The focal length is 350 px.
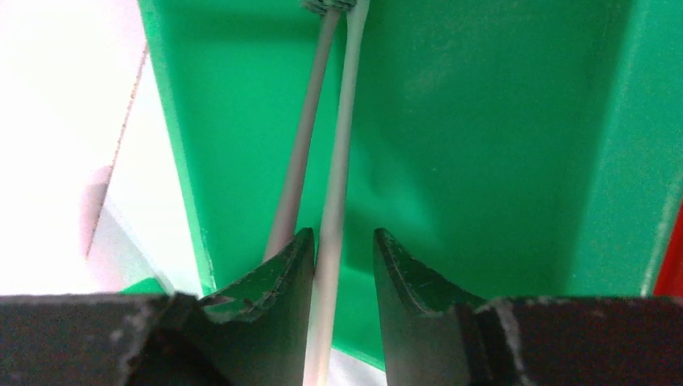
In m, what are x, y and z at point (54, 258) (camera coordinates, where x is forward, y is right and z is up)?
(0.446, -0.378, -0.083)

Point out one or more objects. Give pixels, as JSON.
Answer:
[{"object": "toothbrush", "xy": [334, 161]}]

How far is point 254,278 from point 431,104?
92mm

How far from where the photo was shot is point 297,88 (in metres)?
0.136

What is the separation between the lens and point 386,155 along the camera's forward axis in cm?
15.3

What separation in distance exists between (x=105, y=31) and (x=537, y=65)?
260 millimetres

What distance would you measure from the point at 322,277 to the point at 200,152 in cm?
6.2

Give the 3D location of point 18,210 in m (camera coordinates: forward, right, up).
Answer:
(0.326, -0.309, -0.015)

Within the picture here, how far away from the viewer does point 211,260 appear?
0.398ft

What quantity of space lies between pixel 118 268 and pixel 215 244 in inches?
14.48

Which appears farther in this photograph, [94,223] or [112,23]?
[94,223]

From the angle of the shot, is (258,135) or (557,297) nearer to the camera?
(557,297)

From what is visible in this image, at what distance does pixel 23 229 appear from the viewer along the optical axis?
0.356m

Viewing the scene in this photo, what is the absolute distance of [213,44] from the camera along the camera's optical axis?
0.345ft

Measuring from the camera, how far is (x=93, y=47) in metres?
0.233

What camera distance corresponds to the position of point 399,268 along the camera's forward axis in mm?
98

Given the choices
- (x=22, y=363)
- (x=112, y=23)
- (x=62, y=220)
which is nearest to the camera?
(x=22, y=363)

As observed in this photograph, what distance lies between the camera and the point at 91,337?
0.107 ft
